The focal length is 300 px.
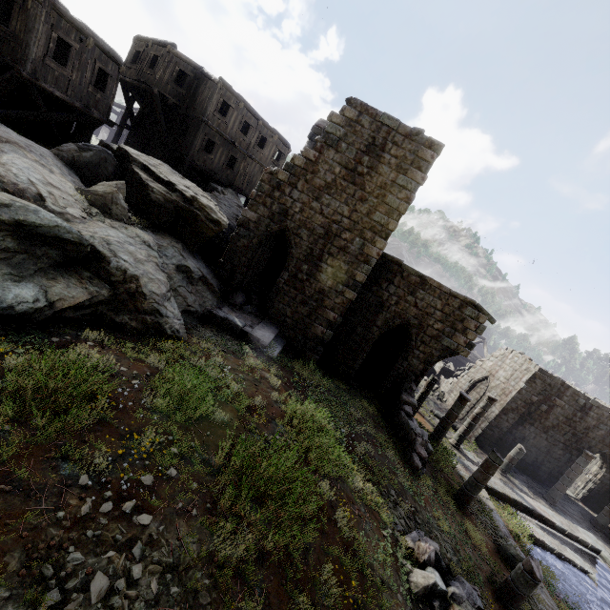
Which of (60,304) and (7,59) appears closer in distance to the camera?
(60,304)

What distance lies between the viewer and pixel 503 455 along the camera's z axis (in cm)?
2184

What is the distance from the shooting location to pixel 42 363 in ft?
16.3

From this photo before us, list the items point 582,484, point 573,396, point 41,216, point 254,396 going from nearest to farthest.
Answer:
point 41,216, point 254,396, point 573,396, point 582,484

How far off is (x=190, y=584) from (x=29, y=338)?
199 inches

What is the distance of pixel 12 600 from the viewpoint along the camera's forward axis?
2.69m

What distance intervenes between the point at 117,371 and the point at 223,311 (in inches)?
249

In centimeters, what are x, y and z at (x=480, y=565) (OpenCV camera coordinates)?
(525, 778, 910)

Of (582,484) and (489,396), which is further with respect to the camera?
(582,484)

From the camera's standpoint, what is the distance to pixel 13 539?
2.96 metres

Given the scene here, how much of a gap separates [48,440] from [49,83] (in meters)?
16.2

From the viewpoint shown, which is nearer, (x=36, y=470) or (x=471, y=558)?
(x=36, y=470)

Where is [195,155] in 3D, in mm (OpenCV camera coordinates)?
(-7782, -10637, 21750)

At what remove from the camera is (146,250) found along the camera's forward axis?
9586 mm

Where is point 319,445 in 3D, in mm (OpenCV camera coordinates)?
(350, 3329, 7223)

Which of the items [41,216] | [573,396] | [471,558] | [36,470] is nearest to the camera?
[36,470]

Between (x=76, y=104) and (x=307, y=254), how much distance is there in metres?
13.1

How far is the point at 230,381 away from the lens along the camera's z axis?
8.01 m

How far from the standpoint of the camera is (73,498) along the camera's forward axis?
3566 mm

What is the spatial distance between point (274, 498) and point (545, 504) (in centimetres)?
2175

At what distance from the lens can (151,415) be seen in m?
5.37

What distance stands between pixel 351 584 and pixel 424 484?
20.8ft

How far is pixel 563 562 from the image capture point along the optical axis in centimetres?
1398
